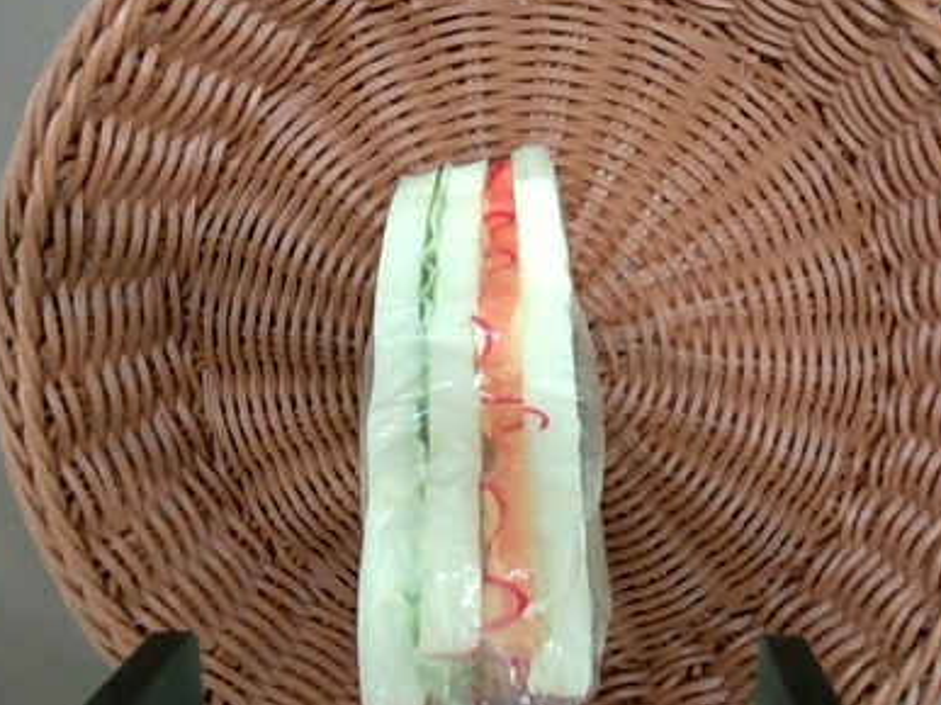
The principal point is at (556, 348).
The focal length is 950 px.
- How many metres is the sandwich from the camera along each axis? The axes are x right, y down, z forward; give signed x, y, z.
= [-0.016, 0.030, 0.204]
